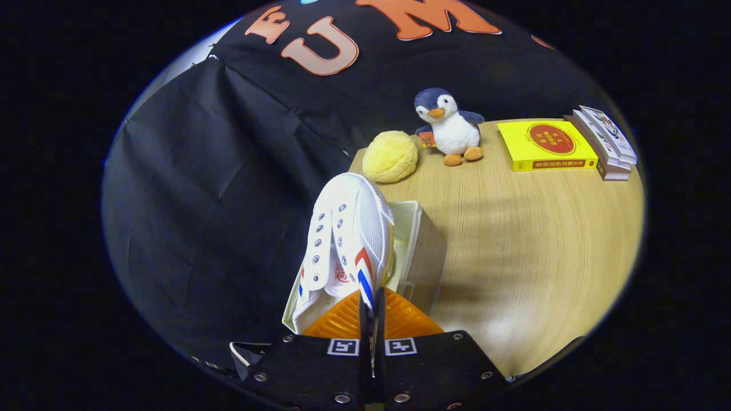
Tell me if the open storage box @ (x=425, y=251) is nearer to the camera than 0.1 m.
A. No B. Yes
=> A. No
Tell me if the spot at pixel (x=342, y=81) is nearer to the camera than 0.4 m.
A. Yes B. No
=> B. No
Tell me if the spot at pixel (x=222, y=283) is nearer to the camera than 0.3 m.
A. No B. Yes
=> A. No
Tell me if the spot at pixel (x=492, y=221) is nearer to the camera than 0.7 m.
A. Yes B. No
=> A. Yes
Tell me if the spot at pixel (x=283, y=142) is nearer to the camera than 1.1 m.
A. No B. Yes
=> B. Yes
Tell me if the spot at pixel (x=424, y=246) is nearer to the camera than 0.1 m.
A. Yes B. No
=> B. No
